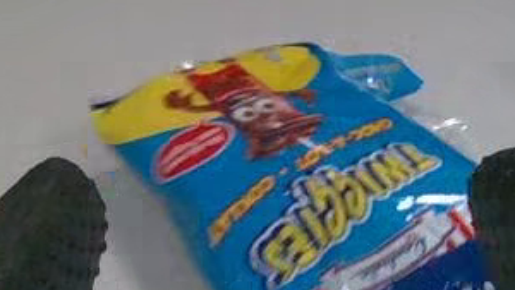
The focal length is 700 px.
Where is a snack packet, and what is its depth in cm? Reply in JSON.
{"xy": [320, 208], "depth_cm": 20.5}
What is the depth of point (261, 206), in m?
0.208
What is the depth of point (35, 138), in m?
0.309
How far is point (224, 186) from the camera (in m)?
0.218
